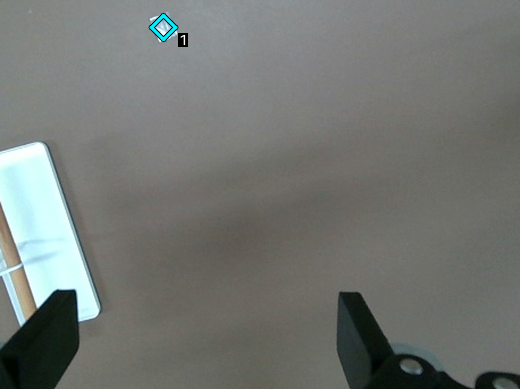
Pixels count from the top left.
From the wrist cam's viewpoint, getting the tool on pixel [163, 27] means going up.
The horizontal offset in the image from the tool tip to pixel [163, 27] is 80 mm left.
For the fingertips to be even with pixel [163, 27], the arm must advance 378 mm.
